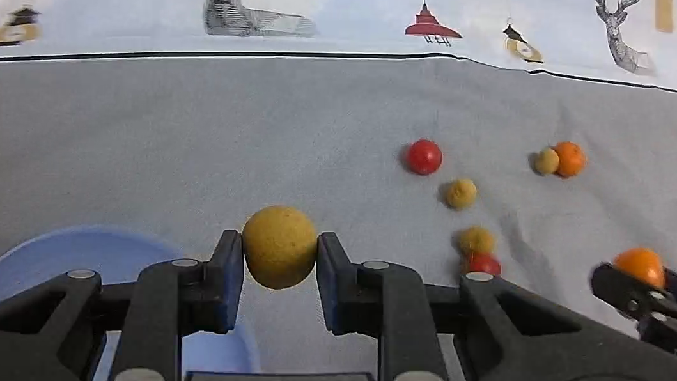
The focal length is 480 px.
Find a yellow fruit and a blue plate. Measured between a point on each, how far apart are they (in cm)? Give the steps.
Yellow fruit: at (280, 236), depth: about 13.5 cm
Blue plate: at (116, 253), depth: about 29.8 cm
Offset across the image: about 12.3 cm
Depth offset = 29.8 - 13.5 = 16.3 cm
Total distance = sqrt(offset across the image^2 + depth offset^2) = sqrt(12.3^2 + 16.3^2) = 20.4 cm
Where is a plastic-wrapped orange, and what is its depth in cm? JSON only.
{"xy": [638, 261], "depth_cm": 19.8}
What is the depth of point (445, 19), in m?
0.573
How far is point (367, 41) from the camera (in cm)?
51.9
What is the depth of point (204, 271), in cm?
10.9
